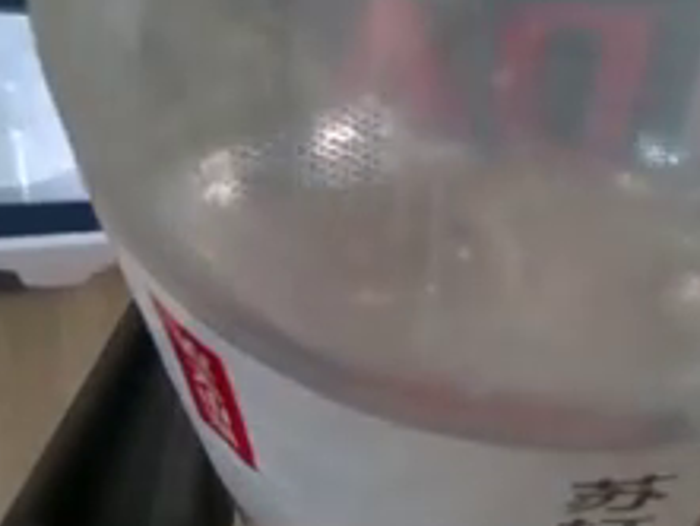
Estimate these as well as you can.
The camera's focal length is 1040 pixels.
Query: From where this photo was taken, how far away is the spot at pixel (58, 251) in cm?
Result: 35 centimetres
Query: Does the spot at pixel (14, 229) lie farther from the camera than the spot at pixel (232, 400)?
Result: yes
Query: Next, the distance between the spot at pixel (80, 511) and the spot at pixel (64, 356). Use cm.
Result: 32 centimetres
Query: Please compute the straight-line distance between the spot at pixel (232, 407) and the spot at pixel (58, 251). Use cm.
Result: 30 centimetres
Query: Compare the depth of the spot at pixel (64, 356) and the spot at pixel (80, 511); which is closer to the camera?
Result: the spot at pixel (80, 511)
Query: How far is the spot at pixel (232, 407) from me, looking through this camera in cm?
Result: 7 centimetres
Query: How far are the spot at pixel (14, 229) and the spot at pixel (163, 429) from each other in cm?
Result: 26 centimetres
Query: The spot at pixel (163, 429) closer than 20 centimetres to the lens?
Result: yes
